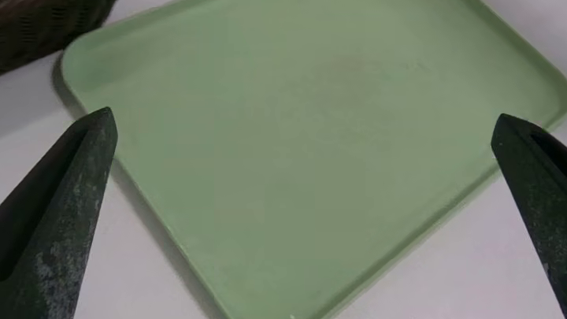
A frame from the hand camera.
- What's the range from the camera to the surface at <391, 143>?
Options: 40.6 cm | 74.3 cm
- 40.6 cm
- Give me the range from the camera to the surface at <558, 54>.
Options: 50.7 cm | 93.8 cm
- 50.7 cm
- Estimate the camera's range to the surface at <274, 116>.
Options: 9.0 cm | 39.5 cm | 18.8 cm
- 39.5 cm
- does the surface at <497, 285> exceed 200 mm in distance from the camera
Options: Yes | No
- Yes
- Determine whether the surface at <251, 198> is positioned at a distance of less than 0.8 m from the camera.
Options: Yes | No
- Yes
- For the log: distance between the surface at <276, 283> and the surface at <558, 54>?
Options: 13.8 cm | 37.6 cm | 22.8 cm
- 37.6 cm
